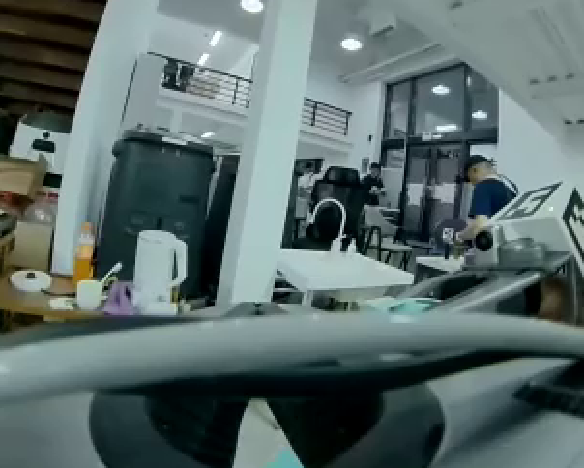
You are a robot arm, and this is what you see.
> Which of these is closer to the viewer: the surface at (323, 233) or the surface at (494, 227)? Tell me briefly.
The surface at (494, 227) is closer to the camera.
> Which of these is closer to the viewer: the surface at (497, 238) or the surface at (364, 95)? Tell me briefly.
The surface at (497, 238) is closer to the camera.
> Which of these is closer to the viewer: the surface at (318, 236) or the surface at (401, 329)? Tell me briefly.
The surface at (401, 329) is closer to the camera.
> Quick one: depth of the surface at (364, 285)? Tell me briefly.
The depth is 1.39 metres.
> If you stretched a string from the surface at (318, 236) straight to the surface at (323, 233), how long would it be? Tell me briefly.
The distance is about 0.05 metres.
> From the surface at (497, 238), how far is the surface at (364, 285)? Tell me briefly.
My estimate is 1.18 metres.
